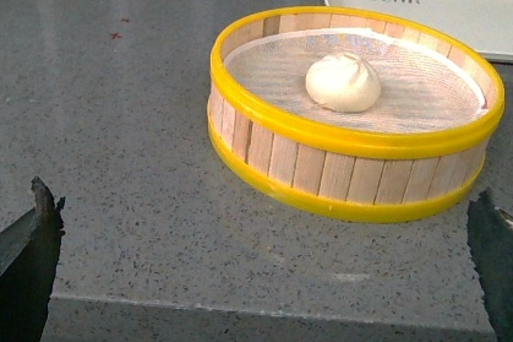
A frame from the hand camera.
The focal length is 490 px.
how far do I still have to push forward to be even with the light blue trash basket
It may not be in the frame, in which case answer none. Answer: none
Find a white pleated bun. Give the pixel, then the depth in centimeters. It may not be in the frame, in which case answer none. Answer: (x=343, y=80), 36.4 centimeters
At which pixel can you see the yellow-rimmed wooden steamer basket, and how far away, in centimeters? It may not be in the frame, in which case answer none. Answer: (x=353, y=169), 29.5 centimeters
